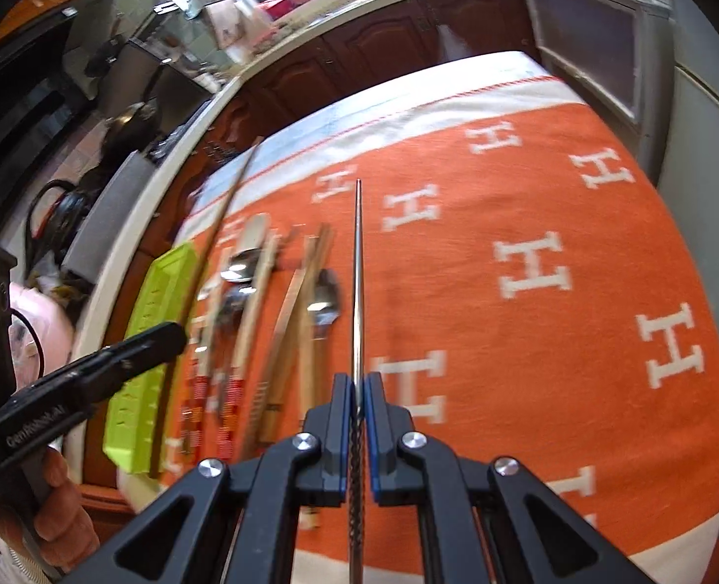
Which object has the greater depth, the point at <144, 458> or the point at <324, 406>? The point at <144, 458>
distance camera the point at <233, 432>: Approximately 0.219 metres
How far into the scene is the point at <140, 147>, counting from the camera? Approximately 0.688 metres
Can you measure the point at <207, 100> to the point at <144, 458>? Approximately 1.117 metres
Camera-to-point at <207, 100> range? Approximately 0.835 metres
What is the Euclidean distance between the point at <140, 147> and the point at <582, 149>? Approximately 1.073 metres
